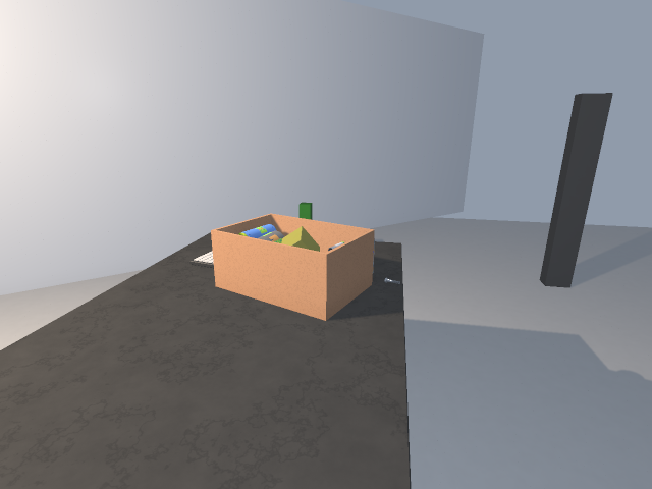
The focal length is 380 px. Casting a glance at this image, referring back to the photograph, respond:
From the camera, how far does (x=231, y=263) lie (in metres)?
1.040

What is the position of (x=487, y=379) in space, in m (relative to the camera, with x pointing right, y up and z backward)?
(0.847, -0.708, -1.977)

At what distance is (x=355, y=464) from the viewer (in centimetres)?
52.6

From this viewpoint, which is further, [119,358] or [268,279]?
[268,279]

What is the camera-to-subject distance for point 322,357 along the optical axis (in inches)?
30.28

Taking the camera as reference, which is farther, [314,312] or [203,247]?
[203,247]

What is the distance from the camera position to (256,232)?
113.2 cm

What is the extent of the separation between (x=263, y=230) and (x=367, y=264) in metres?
0.336

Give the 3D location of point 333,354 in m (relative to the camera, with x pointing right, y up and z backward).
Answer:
(0.016, -0.226, -0.780)

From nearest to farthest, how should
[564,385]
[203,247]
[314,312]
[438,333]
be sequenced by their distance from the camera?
[314,312] → [203,247] → [564,385] → [438,333]

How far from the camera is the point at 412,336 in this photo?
7.794 feet

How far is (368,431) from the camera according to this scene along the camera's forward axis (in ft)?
1.910

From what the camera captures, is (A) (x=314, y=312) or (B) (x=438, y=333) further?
(B) (x=438, y=333)

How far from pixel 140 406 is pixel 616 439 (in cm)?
190.9

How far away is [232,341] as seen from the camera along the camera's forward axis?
2.693 ft

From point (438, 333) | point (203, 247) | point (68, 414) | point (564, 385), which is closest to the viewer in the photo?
point (68, 414)

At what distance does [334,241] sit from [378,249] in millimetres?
357

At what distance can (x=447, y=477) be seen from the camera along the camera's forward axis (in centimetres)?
142.1

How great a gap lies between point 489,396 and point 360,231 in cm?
129.9

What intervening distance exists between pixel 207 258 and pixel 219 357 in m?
0.583

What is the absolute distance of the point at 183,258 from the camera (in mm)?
1335

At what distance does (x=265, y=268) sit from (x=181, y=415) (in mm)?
431

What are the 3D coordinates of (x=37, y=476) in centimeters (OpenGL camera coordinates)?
(-38.5, -30.9, -50.3)
